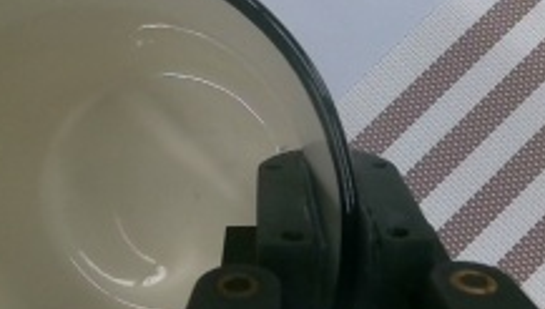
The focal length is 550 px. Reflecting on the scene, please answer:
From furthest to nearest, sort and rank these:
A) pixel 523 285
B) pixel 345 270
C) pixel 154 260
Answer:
pixel 523 285 → pixel 154 260 → pixel 345 270

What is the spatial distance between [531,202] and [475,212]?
2.0 cm

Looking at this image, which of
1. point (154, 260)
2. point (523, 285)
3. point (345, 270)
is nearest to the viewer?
point (345, 270)

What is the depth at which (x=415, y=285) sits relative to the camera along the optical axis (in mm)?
74

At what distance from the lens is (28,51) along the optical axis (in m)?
0.093

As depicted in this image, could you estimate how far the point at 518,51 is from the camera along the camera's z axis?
0.209 m

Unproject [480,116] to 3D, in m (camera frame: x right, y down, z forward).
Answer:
(0.078, -0.014, 0.205)

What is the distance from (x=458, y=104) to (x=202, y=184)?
0.104m

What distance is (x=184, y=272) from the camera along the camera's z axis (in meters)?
0.162

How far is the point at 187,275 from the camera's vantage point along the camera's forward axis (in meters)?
0.162

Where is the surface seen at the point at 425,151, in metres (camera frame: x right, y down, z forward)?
(0.057, -0.001, 0.204)

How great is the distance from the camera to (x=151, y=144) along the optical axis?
16.0 cm

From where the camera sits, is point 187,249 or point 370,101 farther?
point 370,101

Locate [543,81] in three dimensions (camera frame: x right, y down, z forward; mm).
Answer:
(103, -27, 206)

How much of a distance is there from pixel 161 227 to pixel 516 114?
13.6cm

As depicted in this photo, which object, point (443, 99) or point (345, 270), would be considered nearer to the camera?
point (345, 270)

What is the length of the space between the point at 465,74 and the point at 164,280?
0.440ft

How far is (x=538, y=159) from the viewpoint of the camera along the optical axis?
20.1 centimetres

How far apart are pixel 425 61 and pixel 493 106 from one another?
31 mm

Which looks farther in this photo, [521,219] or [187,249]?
[521,219]

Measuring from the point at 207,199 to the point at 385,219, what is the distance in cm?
9.4

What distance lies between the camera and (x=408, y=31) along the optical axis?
0.213 metres

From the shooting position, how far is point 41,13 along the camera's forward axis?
0.282 ft
